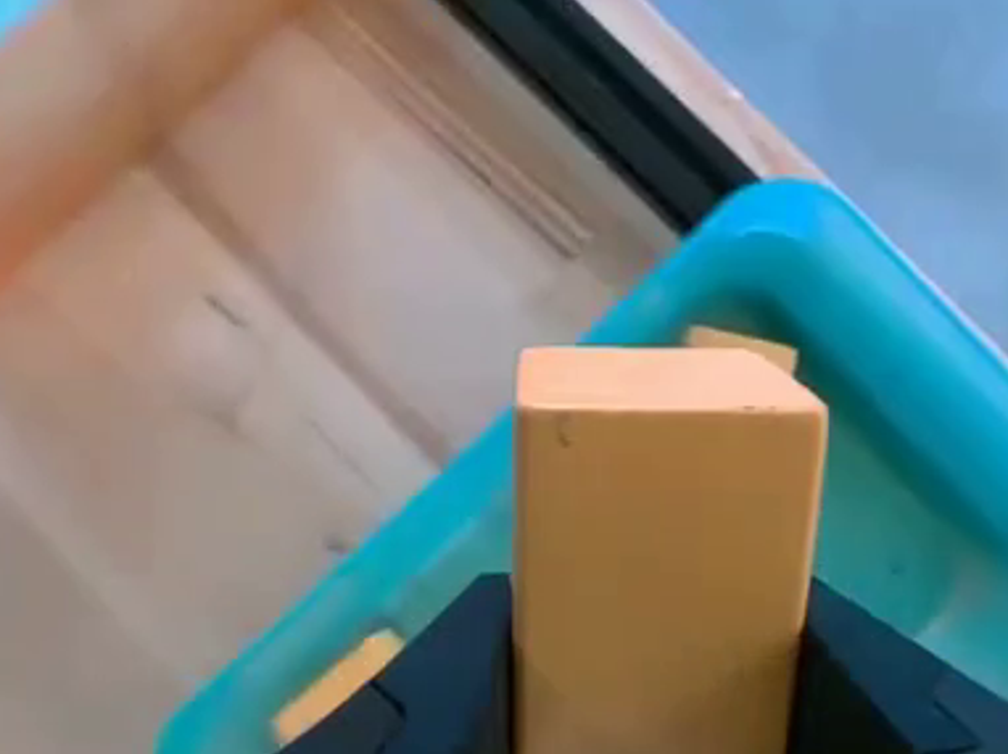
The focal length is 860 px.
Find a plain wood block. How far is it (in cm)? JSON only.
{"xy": [671, 436], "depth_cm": 8.1}
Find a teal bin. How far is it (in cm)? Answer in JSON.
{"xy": [998, 547], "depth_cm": 22.6}
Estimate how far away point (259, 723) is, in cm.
19.8
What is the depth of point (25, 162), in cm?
21.4
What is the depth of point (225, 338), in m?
0.239
